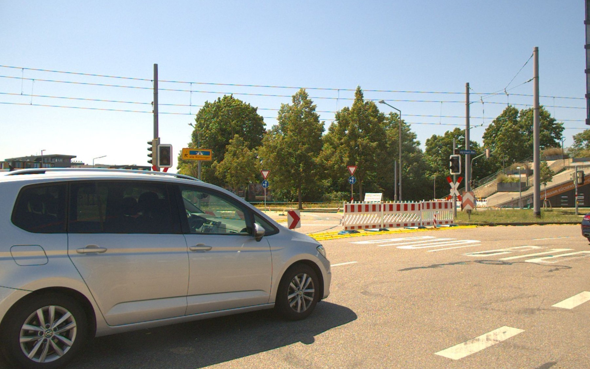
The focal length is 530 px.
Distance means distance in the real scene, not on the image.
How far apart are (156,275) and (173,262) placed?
0.63 feet

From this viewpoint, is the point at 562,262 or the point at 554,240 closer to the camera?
the point at 562,262

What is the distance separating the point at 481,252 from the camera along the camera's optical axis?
1320 cm

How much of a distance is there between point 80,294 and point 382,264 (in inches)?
287

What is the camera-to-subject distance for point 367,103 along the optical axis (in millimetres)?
57021

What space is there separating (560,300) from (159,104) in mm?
28377

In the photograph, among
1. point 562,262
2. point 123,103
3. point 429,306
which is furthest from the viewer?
point 123,103

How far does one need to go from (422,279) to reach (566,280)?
2530 mm

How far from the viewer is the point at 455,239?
16.6 meters

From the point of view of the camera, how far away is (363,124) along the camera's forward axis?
54.5 metres

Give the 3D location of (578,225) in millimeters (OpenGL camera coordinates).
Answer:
(8131, -1120, -15020)

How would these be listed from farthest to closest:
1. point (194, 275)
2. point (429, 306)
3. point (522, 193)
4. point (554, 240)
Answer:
point (522, 193) → point (554, 240) → point (429, 306) → point (194, 275)

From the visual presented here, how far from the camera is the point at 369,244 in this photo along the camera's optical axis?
14.8 meters

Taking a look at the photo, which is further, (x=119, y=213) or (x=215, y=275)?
(x=119, y=213)

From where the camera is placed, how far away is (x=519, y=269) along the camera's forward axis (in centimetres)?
1018

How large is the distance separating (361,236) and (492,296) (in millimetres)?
9854

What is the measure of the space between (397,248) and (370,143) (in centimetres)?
4388

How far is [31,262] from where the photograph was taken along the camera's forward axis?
4.26 meters

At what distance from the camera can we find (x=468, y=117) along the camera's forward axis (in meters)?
36.0

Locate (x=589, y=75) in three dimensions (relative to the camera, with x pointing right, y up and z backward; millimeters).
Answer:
(36581, 12901, -65159)

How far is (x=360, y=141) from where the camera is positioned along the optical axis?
175 feet

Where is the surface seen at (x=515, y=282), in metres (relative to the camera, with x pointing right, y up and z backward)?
(3.66, -1.56, -8.72)

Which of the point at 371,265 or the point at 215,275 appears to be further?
the point at 371,265
